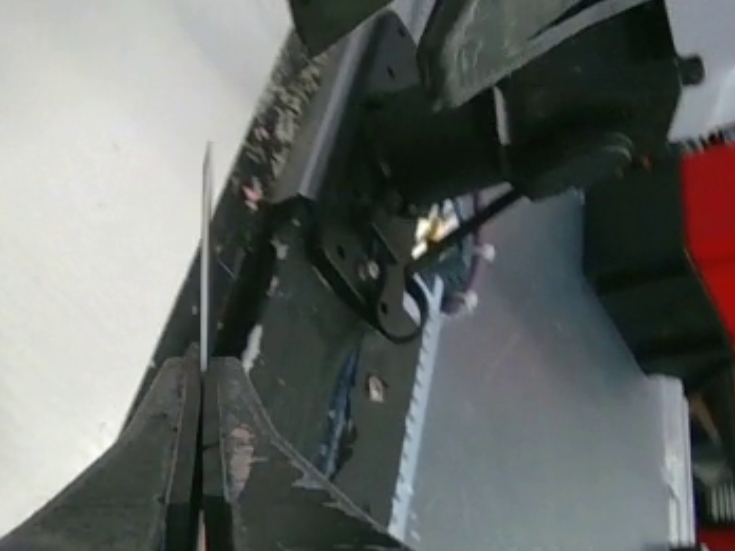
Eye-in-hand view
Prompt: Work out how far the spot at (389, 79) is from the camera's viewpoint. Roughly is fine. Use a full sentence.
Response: The spot at (389, 79) lies at roughly 492 mm from the camera.

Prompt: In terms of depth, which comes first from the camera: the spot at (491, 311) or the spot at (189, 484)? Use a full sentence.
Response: Of the two, the spot at (491, 311) and the spot at (189, 484), the one nearest the camera is the spot at (189, 484).

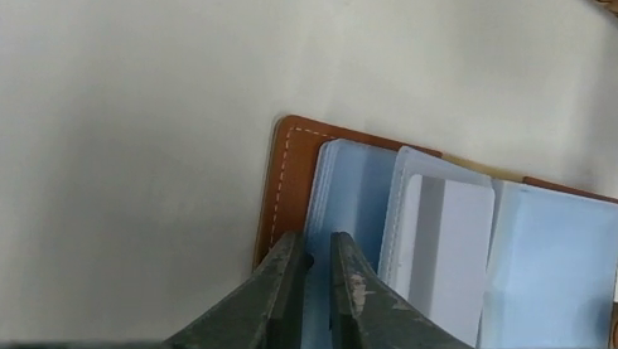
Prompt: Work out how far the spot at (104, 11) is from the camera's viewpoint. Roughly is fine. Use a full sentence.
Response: The spot at (104, 11) lies at roughly 126 mm from the camera.

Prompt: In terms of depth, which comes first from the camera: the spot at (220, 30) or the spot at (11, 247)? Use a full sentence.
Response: Of the two, the spot at (220, 30) and the spot at (11, 247), the one nearest the camera is the spot at (11, 247).

